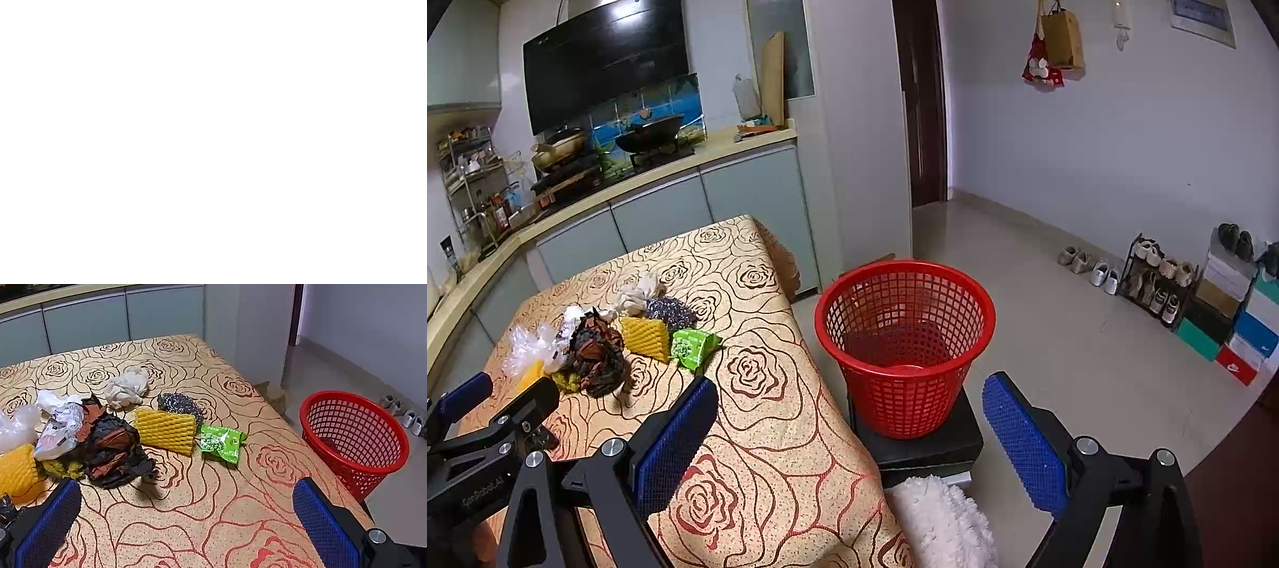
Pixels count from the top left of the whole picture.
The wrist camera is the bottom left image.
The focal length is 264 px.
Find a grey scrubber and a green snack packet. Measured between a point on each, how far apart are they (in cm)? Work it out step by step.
Grey scrubber: pixel (181, 406), depth ~ 33.1 cm
Green snack packet: pixel (222, 442), depth ~ 30.7 cm
Difference in the image plane ~ 6.4 cm
Depth difference = 33.1 - 30.7 = 2.4 cm
Distance = sqrt(difference in the image plane**2 + depth difference**2) = sqrt(6.4**2 + 2.4**2) = 6.8 cm
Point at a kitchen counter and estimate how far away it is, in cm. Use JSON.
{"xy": [83, 291], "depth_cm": 95.0}
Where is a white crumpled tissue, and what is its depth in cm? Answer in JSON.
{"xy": [128, 387], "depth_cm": 38.6}
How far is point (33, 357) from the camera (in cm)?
98.7
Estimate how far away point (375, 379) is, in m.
1.719
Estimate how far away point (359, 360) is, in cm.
186.1
